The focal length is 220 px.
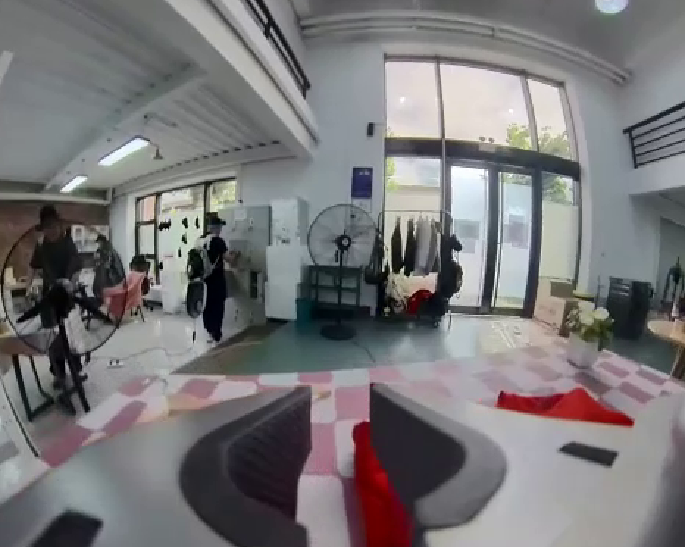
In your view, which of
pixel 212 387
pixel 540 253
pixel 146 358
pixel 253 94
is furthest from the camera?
pixel 540 253

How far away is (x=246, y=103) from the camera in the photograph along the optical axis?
5.711 ft

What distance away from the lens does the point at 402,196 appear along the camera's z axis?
324.5 centimetres

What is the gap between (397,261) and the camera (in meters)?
2.92

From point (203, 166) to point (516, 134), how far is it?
5416 mm

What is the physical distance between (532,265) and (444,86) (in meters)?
3.33

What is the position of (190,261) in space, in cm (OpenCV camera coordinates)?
(-182.9, -15.8, 236.7)

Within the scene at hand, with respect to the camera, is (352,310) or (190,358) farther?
(352,310)

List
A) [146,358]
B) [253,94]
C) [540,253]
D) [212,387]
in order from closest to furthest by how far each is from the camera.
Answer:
1. [212,387]
2. [253,94]
3. [146,358]
4. [540,253]

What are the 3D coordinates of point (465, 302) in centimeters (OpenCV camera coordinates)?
(196.9, 45.4, 327.8)

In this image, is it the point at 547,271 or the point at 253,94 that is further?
the point at 547,271

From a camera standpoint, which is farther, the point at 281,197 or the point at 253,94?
the point at 281,197

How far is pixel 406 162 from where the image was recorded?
3191 mm

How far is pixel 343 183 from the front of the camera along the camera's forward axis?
3104 mm

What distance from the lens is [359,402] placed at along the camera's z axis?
1.052ft

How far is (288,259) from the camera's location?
9.376 feet

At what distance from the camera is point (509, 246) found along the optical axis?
3.05 metres

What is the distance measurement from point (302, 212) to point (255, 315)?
5.325 feet

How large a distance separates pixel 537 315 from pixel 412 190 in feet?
9.21

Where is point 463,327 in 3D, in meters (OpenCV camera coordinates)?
(1.631, 0.717, 2.720)

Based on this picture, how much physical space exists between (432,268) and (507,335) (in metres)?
1.29

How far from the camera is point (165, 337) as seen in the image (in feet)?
8.21

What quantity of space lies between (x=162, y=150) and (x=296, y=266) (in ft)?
9.92
